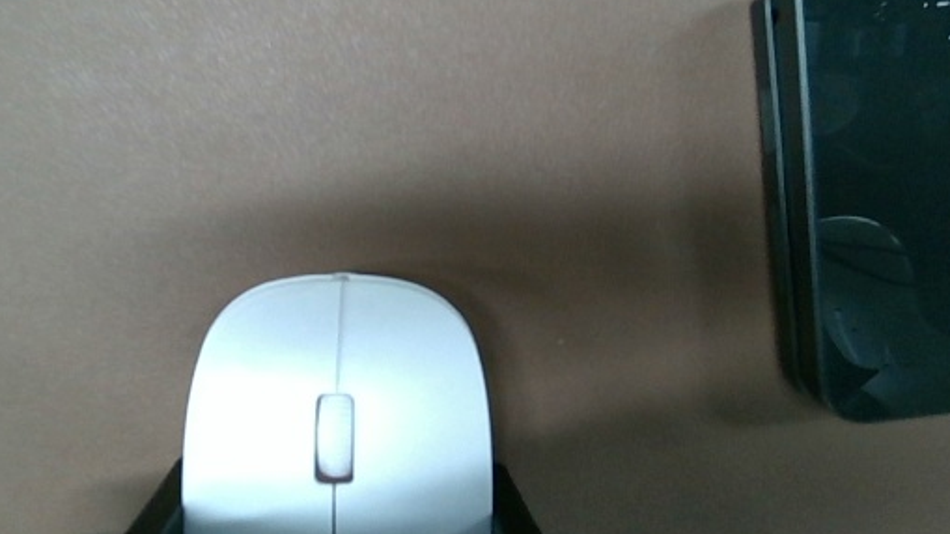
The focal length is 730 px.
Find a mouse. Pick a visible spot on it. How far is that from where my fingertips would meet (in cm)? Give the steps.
Where the fingertips would meet: pixel (341, 496), depth ≈ 16.4 cm
Mouse: pixel (336, 443), depth ≈ 13.4 cm
Ahead = object depth - fingertip depth = 13.4 - 16.4 = -3.0 cm
Right of the fingertips ≈ 0.1 cm
Down from the fingertips ≈ -2.1 cm
Distance = √(ahead² + right² + down²) = √((-3.0)² + 0.1² + (-2.1)²) = 3.7 cm
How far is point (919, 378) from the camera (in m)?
0.140
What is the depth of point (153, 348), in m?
0.150
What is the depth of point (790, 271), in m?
0.142
